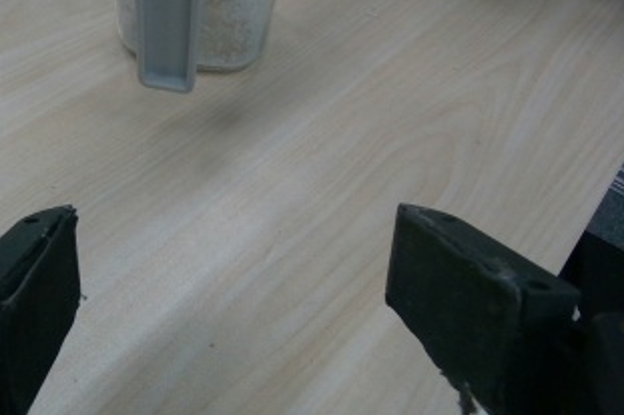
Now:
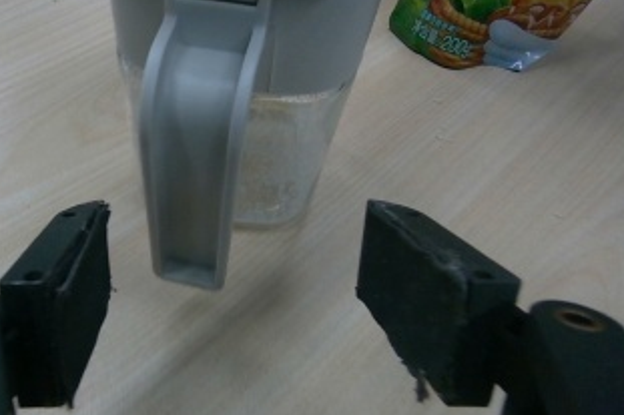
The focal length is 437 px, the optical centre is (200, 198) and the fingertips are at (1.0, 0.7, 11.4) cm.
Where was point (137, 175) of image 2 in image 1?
[117, 36]
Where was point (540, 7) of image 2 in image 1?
out of view
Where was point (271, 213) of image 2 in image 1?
[229, 59]
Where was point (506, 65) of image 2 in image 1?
out of view
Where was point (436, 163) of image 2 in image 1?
[364, 31]
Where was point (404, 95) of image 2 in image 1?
out of view
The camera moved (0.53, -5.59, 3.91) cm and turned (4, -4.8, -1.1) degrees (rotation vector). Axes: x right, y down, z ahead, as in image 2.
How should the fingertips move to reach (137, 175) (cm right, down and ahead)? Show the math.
Match in image 1: (117, 36)
Lens distortion: small
Corrected for the turn = (117, 36) rotated by (-4, 4.8, 1.1) degrees = (159, 70)
Parallax in y = 70 - 175 = -105 px
Pixels from centre = 70 - 198 = -128 px
Depth = (focal length * move down - pixels from centre * move ahead) / parallax = (437 * (-5.59) - (-128) * 3.91) / (-105) = (-2442.83 - (-500.48)) / (-105) = -1942.35 / (-105) = 18.5 cm
Right of the camera = (x - centre x) * depth / focal length = (137 - 200) * 18.5 / 437 = -2.7 cm
Down from the camera = (y - centre y) * depth / focal length = (175 - 198) * 18.5 / 437 = -1.0 cm
Offset = (right, down, depth) - fingertips = (-2.7, -1.0, 18.5) - (1.0, 0.7, 11.4) = (-3.7, -1.7, 7.1) cm
If I closed now, would that point be between the fingertips? no
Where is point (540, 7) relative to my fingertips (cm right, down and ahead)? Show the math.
Match in image 1: out of view, so can't triangulate
Estimated depth ≈ 20.6 cm
Right of the camera ≈ 16.2 cm
Down from the camera ≈ -9.2 cm
Offset = (right, down, depth) - fingertips = (16.2, -9.2, 20.6) - (1.0, 0.7, 11.4) = (15.2, -9.9, 9.2) cm
If I closed now, would that point be between the fingertips? no
